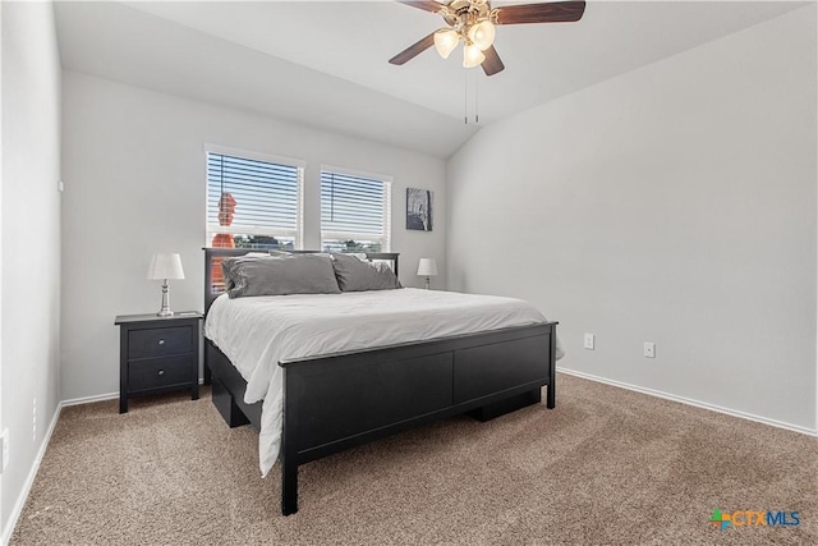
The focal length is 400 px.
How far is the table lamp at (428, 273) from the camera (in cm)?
464.5
